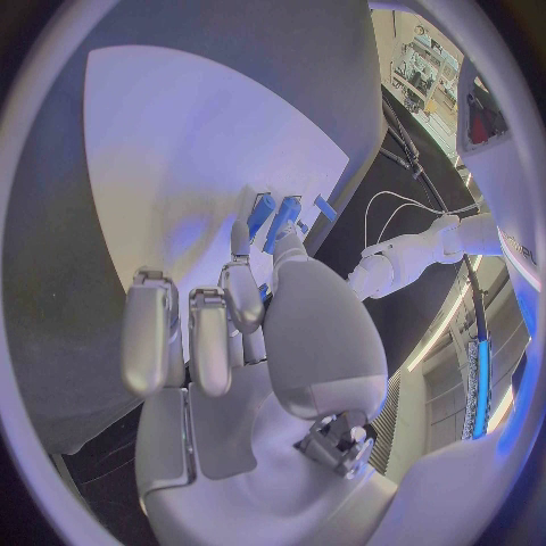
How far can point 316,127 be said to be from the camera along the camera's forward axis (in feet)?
0.454

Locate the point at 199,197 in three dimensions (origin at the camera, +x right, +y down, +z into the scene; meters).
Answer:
(-0.048, -0.043, 0.098)

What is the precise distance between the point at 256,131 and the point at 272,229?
0.087 m

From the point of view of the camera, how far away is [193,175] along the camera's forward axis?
84mm

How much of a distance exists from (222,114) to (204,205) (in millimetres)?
54

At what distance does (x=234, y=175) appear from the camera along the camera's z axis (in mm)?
109

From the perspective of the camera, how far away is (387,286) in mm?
300

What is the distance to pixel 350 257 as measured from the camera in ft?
2.267

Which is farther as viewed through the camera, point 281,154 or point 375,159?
point 375,159

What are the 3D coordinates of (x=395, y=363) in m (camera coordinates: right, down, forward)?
(0.871, 0.495, 0.753)

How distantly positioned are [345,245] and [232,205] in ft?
2.315

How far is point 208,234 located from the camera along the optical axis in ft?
0.423

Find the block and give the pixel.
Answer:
(288, 217)

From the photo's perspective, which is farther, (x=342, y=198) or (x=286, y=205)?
(x=342, y=198)

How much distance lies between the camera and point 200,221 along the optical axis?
0.112 m

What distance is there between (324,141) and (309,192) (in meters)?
0.073

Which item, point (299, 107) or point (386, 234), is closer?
point (299, 107)

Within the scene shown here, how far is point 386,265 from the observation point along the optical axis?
0.970 feet
